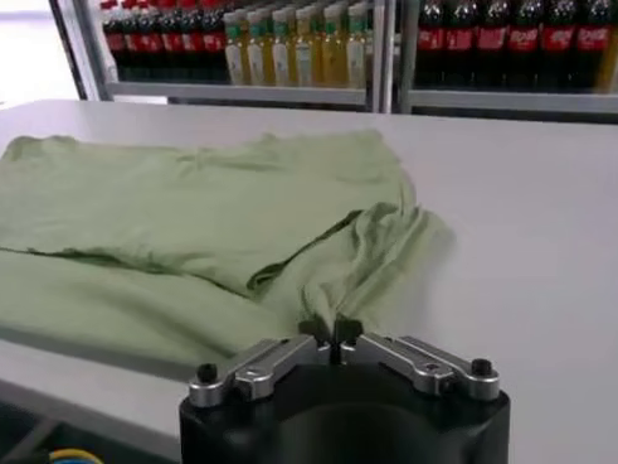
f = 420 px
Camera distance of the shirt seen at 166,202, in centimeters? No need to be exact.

I'd say 43 centimeters.

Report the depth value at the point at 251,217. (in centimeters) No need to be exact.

39 centimeters.

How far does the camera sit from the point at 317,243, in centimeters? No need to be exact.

Around 33 centimeters.

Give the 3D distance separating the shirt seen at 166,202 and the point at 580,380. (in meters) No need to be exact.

It's about 0.38 meters.

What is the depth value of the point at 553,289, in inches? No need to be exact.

The camera is 12 inches from the point at 553,289.

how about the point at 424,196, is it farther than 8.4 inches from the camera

yes

